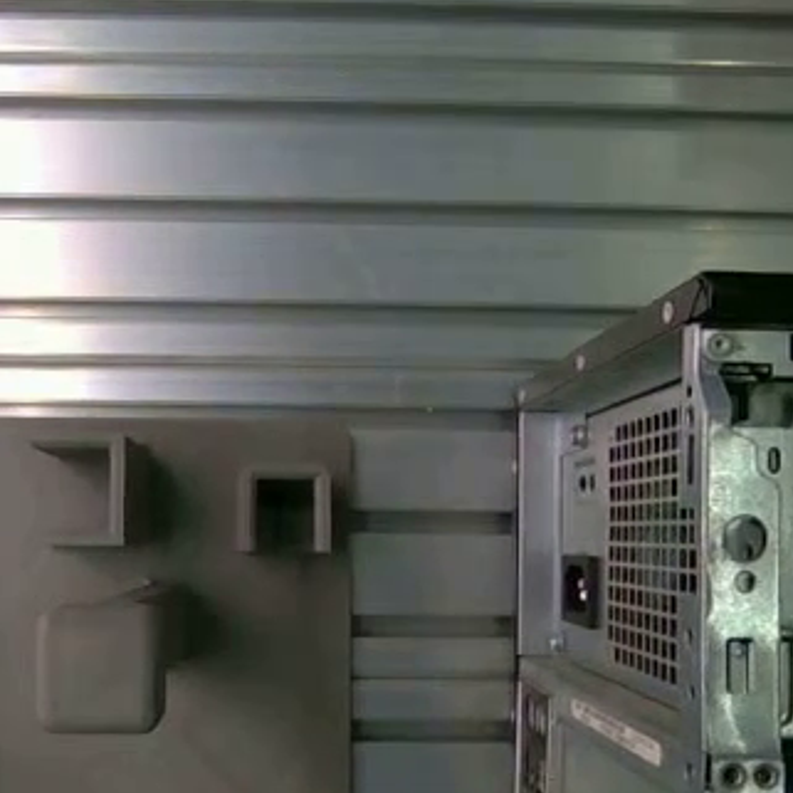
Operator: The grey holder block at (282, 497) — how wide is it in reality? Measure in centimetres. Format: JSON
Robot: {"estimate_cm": 3.2}
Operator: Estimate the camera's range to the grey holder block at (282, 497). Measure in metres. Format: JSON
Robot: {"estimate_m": 0.356}
